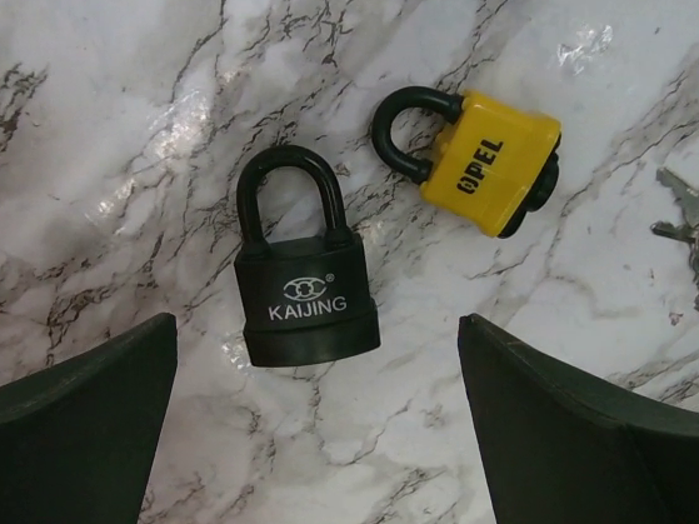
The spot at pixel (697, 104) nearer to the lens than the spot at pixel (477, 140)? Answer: No
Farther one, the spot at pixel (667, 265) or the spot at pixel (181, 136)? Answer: The spot at pixel (667, 265)
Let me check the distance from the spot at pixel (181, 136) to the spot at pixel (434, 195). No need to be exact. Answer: 4 inches
